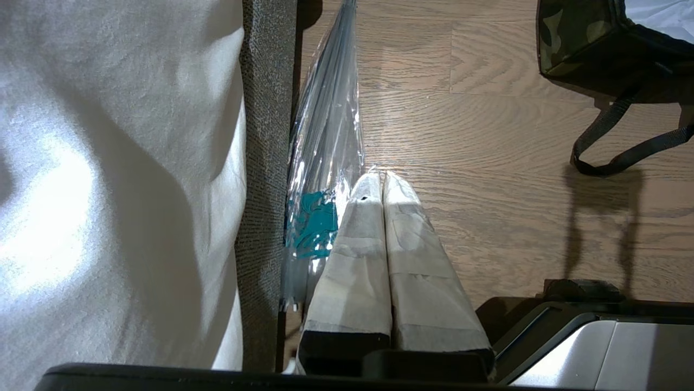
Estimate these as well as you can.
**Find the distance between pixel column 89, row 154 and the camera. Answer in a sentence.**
In this image, the depth of pixel column 89, row 154 is roughly 4.9 in.

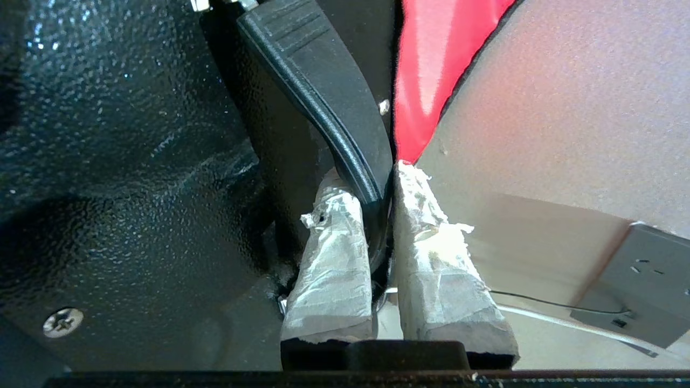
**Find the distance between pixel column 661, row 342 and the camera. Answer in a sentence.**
In this image, the depth of pixel column 661, row 342 is roughly 15.1 in.

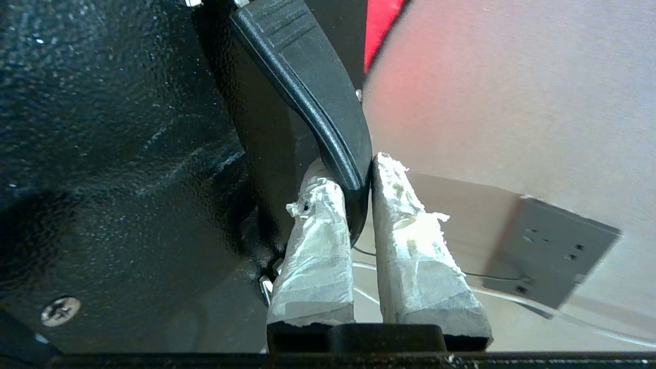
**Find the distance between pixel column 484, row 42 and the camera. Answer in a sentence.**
In this image, the depth of pixel column 484, row 42 is roughly 11.9 in.

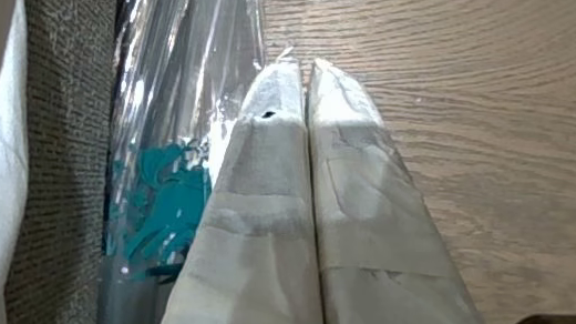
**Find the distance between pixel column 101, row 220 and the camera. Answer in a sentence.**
In this image, the depth of pixel column 101, row 220 is roughly 18.4 in.

